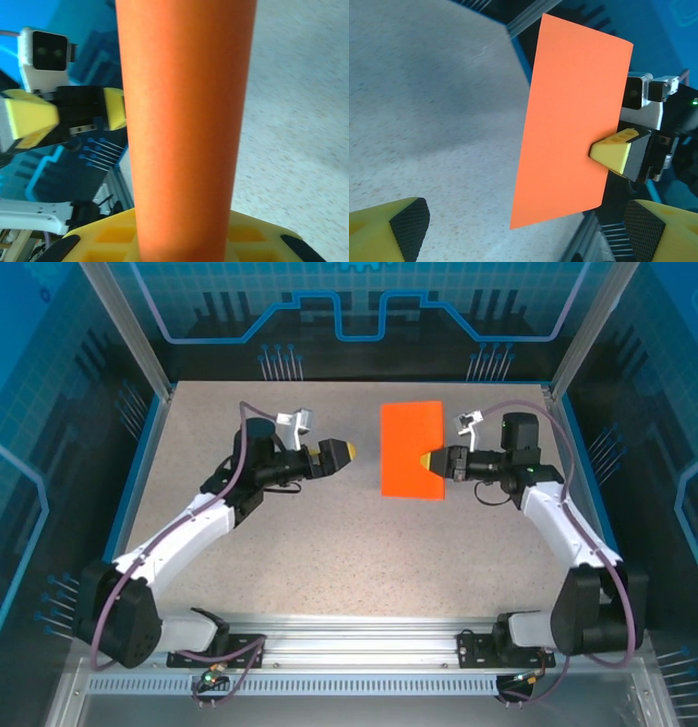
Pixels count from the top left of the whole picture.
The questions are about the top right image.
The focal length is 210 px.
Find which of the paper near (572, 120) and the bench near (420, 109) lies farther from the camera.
The bench.
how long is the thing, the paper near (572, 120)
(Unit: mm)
189mm.
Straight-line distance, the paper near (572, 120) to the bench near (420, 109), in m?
0.276m.
